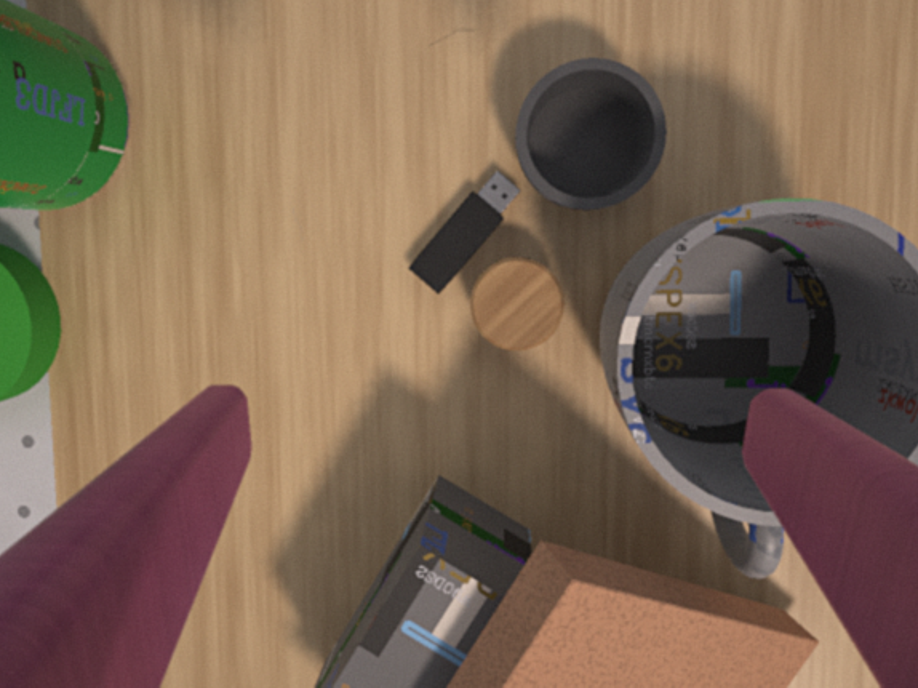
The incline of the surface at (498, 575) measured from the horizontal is 90 degrees.
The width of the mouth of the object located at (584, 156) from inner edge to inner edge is 4.4 cm.
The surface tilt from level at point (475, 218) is 0 degrees.
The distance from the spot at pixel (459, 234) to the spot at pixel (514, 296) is 3.4 cm.
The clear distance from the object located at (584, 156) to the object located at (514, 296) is 2.2 cm.
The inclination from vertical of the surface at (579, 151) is 90 degrees.
